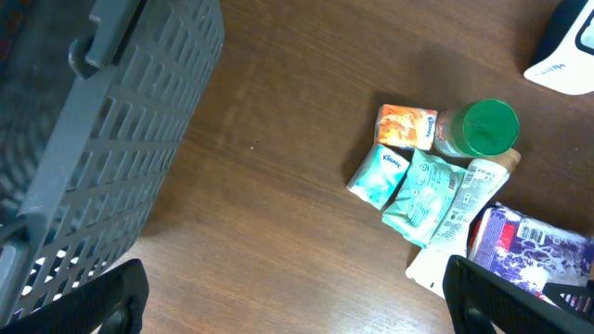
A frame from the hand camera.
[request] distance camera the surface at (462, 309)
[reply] 3.3 in.
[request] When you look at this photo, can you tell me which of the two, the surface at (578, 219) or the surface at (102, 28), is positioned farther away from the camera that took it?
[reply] The surface at (578, 219).
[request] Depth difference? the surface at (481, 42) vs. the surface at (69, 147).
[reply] 9.9 in.
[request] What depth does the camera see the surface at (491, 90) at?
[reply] 16.7 in.
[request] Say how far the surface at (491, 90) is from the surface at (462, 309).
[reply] 17.2 in.
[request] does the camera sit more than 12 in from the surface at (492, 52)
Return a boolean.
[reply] True
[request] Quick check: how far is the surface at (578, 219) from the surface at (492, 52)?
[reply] 10.8 in.
